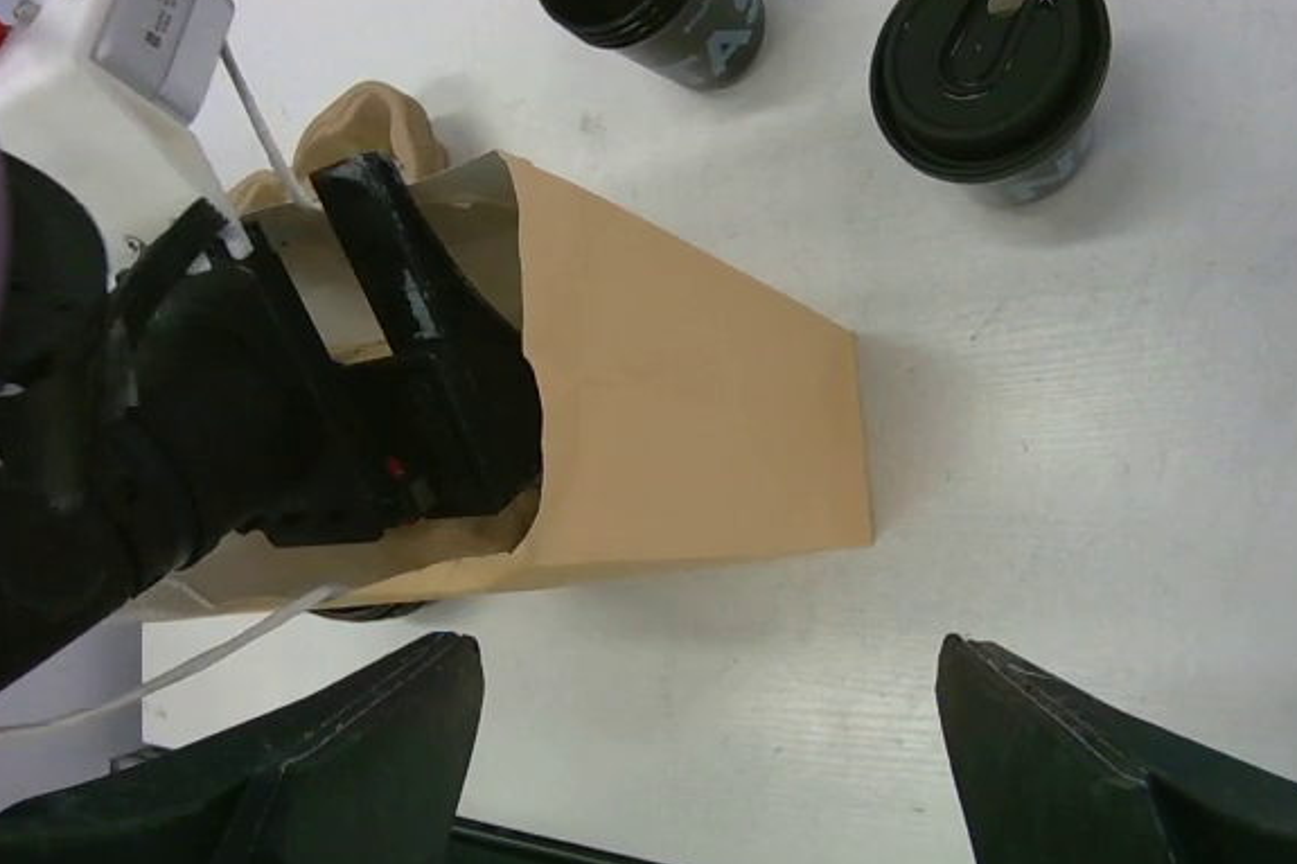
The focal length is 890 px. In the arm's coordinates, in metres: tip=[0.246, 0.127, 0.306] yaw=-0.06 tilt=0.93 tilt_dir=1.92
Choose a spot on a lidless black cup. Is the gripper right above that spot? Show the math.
Lidless black cup: pixel (682, 12)
Going straight down, the gripper lands at: (1008, 506)
Gap right in the image ≈ -0.135 m
Gap up in the image ≈ 0.228 m
Image right, in the arm's axes = (cos(yaw), sin(yaw)) = (cos(-0.06), sin(-0.06)) = (0.998, -0.060)
Image up, in the arm's axes = (-sin(yaw), cos(yaw)) = (0.060, 0.998)
Move = gap right × image right + gap up × image up = -0.135 × (0.998, -0.060) + 0.228 × (0.060, 0.998) = (-0.121, 0.236) m
Goal = tip + move = (0.246, 0.127) + (-0.121, 0.236) = (0.125, 0.363) m
Distance to move = √((-0.121)² + 0.236²) = 0.265 m
Lined up (within 0.02 m)? 0.265 ≥ 0.02, so no
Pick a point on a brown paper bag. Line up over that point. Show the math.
Brown paper bag: pixel (698, 391)
Going straight down, the gripper lands at: (1008, 506)
Gap right in the image ≈ -0.075 m
Gap up in the image ≈ 0.046 m
Image right, in the arm's axes = (cos(yaw), sin(yaw)) = (cos(-0.06), sin(-0.06)) = (0.998, -0.060)
Image up, in the arm's axes = (-sin(yaw), cos(yaw)) = (0.060, 0.998)
Move = gap right × image right + gap up × image up = -0.075 × (0.998, -0.060) + 0.046 × (0.060, 0.998) = (-0.072, 0.050) m
Goal = tip + move = (0.246, 0.127) + (-0.072, 0.050) = (0.174, 0.177) m
Distance to move = √((-0.072)² + 0.050²) = 0.088 m
Already lined up (within 0.02 m)? 0.088 ≥ 0.02, so no
